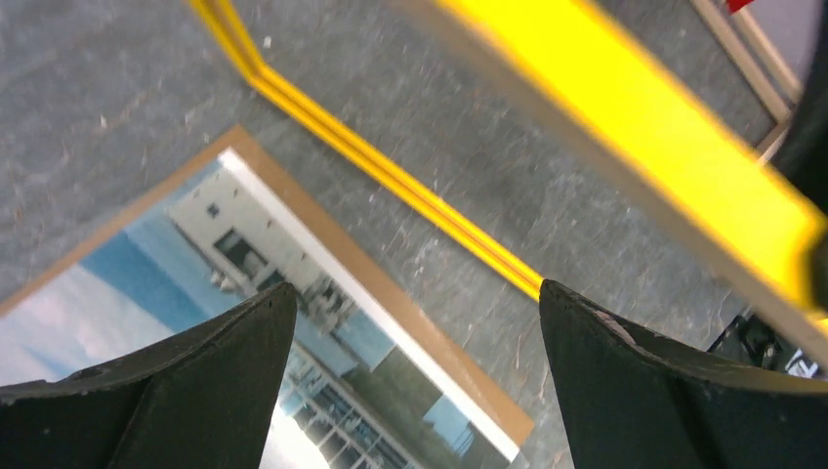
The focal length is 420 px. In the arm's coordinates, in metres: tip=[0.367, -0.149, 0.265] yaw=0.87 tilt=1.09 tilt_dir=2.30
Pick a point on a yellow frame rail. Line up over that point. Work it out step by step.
Yellow frame rail: pixel (594, 87)
Spot straight below the gripper: (349, 306)
Offset right in the picture ≈ 0.022 m
Offset up in the picture ≈ 0.039 m
Picture right, in the arm's axes = (cos(yaw), sin(yaw)) = (cos(0.87), sin(0.87)) = (0.645, 0.764)
Picture up, in the arm's axes = (-sin(yaw), cos(yaw)) = (-0.764, 0.645)
Move = offset right × picture right + offset up × picture up = 0.022 × (0.645, 0.764) + 0.039 × (-0.764, 0.645) = (-0.016, 0.042) m
Goal = tip + move = (0.367, -0.149) + (-0.016, 0.042) = (0.351, -0.107) m
Length of the move = √((-0.016)² + 0.042²) = 0.045 m
Lined up before moving (within 0.02 m)? 0.045 ≥ 0.02, so no
